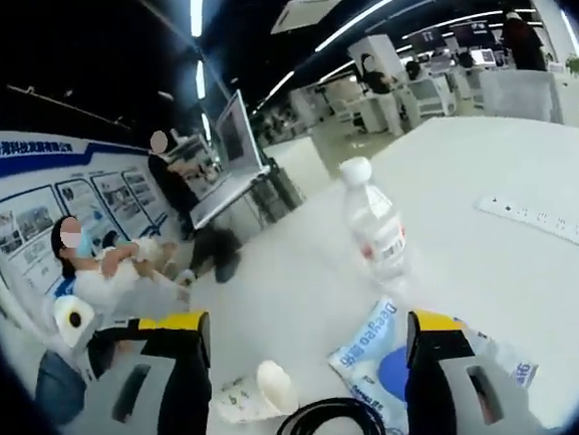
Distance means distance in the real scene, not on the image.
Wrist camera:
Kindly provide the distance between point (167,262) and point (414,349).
roughly 175.1 centimetres
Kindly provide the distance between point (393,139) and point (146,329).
roughly 377.6 centimetres
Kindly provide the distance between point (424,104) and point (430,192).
roughly 268.9 centimetres
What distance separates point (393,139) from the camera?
roughly 309.0 centimetres
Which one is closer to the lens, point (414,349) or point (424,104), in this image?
point (414,349)
